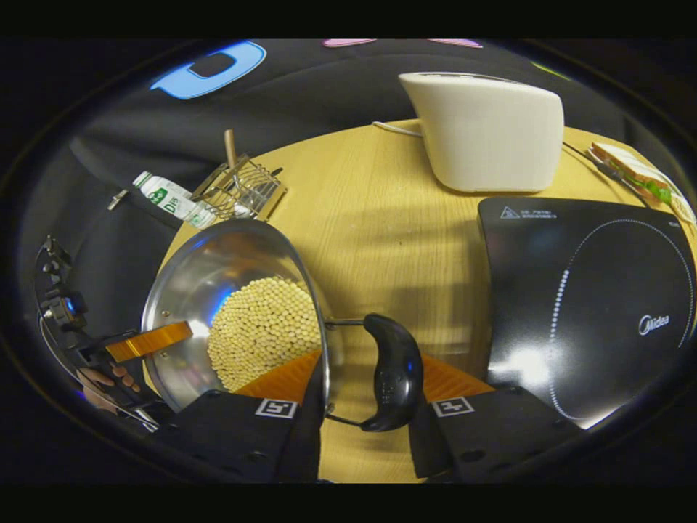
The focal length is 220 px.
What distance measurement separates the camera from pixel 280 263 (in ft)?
0.675

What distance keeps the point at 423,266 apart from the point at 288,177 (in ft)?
1.025

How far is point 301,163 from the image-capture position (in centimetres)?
38.3

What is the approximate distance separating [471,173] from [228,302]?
31.1 centimetres

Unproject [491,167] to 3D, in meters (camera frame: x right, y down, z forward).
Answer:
(0.126, -0.101, 0.146)

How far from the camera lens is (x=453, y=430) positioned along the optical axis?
0.042 m

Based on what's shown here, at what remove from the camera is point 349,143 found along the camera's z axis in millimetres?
355

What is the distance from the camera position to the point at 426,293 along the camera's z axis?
0.183 m

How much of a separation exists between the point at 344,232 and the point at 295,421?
0.720 ft

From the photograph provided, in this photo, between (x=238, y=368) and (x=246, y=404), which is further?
(x=238, y=368)

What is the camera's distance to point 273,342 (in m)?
0.194

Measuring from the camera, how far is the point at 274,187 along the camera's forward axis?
1.051 ft

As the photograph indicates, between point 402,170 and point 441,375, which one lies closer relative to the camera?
point 441,375

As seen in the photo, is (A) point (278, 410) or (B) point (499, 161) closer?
(A) point (278, 410)

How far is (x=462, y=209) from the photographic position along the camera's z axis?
0.671 ft

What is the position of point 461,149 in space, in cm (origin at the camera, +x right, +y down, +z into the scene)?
(9.4, -11.4, 14.4)

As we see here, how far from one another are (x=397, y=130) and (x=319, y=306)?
38.1 cm
